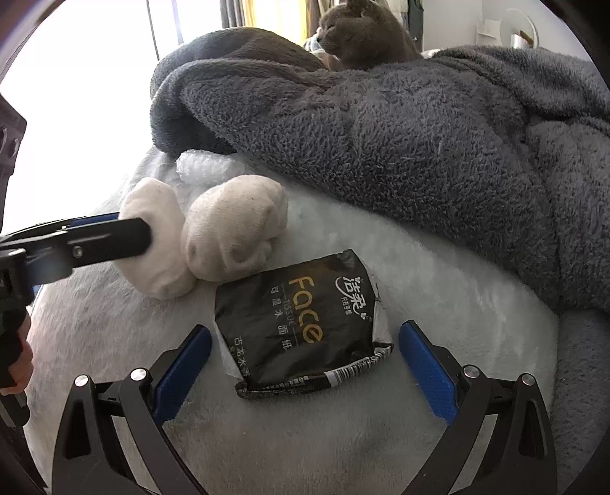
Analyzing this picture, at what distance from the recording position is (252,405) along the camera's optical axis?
85mm

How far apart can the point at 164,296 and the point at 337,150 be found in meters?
0.140

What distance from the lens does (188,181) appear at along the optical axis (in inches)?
7.60

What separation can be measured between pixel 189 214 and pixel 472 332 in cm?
15.9

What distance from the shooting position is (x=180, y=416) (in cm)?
7.9

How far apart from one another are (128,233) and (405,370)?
142mm

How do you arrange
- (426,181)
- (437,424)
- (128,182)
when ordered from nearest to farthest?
(437,424)
(426,181)
(128,182)

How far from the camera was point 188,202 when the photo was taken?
185 millimetres

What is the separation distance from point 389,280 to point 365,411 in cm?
7.3

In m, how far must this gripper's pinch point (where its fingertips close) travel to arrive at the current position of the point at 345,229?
0.067

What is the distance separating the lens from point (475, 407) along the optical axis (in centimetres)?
4.4

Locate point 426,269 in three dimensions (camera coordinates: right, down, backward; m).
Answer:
(0.075, 0.007, -0.131)

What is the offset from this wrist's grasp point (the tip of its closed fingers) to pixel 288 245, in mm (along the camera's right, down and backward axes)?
(-11, -44, -19)

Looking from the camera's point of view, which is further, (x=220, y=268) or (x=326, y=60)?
(x=326, y=60)

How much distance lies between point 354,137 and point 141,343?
185 mm

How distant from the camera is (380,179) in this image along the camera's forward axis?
14.2 cm

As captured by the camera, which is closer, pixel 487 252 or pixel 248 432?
pixel 248 432

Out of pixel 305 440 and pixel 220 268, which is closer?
pixel 305 440

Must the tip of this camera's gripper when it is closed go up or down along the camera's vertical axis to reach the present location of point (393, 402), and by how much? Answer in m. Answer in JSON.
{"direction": "down", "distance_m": 0.027}

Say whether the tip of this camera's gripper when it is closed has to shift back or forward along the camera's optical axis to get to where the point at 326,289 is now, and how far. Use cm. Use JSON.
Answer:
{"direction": "back", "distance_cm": 3.0}

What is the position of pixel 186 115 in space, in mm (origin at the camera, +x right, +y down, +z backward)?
(-136, -163, -207)

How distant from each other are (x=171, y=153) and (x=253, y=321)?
0.271 m

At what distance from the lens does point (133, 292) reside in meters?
0.123

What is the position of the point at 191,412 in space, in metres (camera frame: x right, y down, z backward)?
(-0.051, 0.071, -0.080)

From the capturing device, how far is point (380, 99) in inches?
5.79

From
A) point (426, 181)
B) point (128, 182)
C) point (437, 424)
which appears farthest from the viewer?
point (128, 182)

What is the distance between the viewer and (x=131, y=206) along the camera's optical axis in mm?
95
